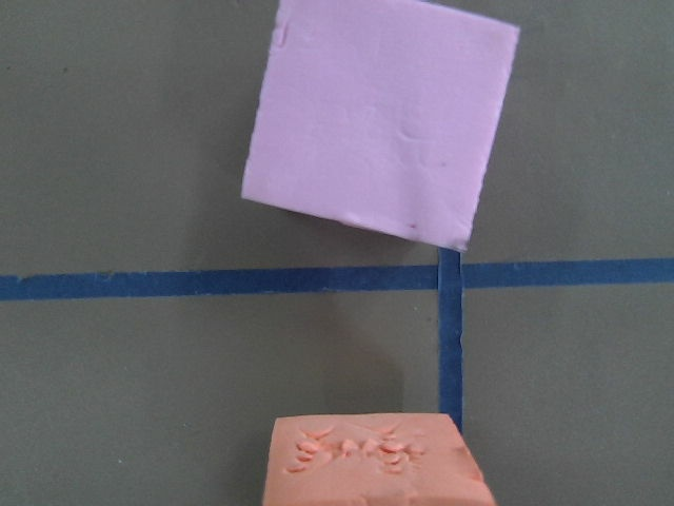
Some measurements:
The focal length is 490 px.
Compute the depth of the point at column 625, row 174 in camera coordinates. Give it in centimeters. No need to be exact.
19 centimeters
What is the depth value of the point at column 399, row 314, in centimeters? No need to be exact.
20 centimeters
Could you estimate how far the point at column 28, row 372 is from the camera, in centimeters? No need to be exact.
19 centimeters
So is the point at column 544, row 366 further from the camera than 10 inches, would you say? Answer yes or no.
No
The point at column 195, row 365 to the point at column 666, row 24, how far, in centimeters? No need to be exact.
23 centimeters
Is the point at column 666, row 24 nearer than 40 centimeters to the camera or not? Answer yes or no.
Yes
